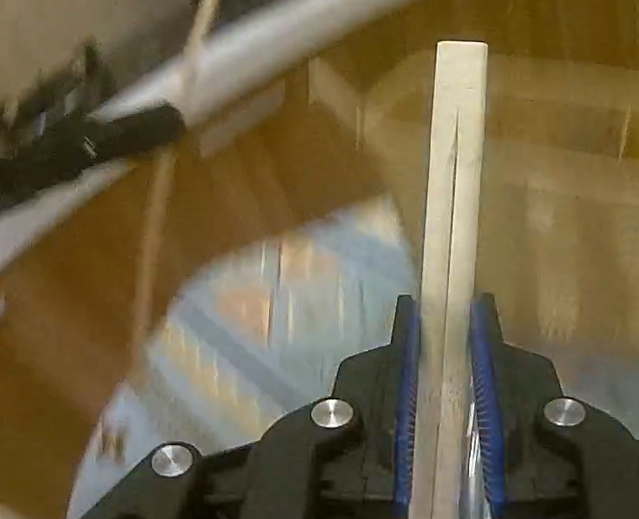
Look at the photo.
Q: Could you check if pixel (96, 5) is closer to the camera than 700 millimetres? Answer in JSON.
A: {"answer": false}
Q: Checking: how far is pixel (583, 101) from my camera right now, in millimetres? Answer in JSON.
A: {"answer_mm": 252}
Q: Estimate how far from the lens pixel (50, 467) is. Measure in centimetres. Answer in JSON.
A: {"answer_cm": 70.0}
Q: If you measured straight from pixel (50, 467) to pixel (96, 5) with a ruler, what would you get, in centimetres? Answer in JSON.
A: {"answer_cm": 90.5}
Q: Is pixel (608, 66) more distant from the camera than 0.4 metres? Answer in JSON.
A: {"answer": true}
